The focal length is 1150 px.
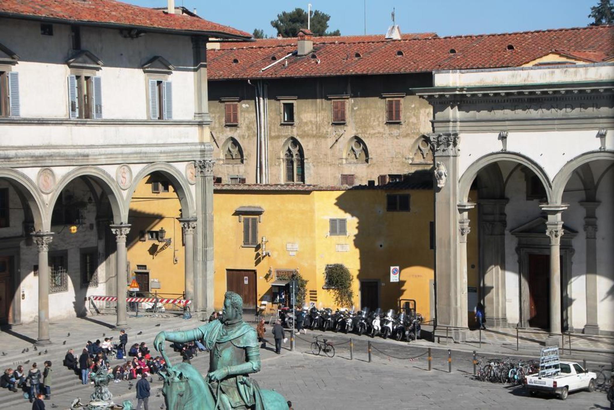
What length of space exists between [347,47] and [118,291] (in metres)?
22.3

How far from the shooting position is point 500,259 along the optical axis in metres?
43.4

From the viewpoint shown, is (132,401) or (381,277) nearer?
(132,401)

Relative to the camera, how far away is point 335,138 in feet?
185

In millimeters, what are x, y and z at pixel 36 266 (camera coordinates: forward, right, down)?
(40844, -9628, 2193)

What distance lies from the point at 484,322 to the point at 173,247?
1372 centimetres

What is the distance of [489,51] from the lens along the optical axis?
52.8m

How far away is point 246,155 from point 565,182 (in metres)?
23.7

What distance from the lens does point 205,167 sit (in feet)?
143

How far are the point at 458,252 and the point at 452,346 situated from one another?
3252mm

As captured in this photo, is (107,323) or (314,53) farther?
(314,53)

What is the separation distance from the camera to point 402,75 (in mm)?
53875

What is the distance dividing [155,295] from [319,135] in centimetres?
1328

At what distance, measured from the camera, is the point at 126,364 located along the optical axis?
114ft

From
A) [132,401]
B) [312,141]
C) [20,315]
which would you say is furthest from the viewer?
[312,141]

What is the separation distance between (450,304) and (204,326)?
24926 millimetres

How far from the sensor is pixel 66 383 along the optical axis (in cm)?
3388

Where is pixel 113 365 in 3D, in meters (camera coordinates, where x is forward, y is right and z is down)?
(35.81, -6.03, 4.98)

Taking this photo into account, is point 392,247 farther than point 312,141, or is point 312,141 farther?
point 312,141

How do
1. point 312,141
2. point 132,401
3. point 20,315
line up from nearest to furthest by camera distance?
point 132,401 → point 20,315 → point 312,141

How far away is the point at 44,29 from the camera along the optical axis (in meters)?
37.2

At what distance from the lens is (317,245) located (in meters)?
46.9

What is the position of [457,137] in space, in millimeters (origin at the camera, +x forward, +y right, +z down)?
(39750, 5213, -2336)
